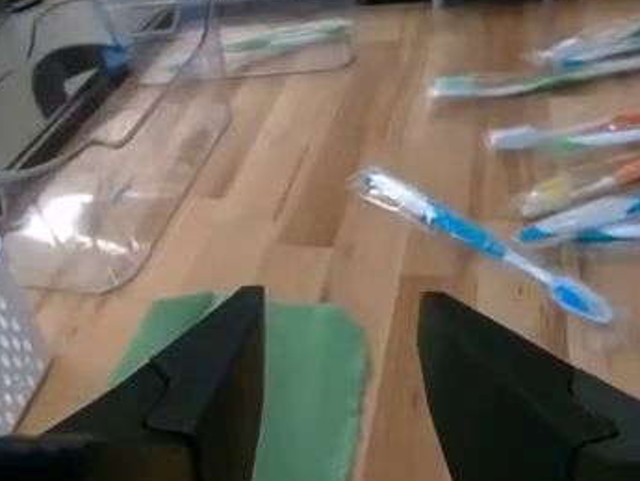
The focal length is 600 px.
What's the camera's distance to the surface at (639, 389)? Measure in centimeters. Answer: around 31.3 centimeters
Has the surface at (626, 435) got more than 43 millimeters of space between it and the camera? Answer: yes
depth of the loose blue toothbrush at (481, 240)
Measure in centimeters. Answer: around 40.7 centimeters
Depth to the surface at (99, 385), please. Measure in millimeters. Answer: around 364 millimeters
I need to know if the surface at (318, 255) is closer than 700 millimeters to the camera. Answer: yes
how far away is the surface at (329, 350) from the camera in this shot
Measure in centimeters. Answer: around 35.7 centimeters
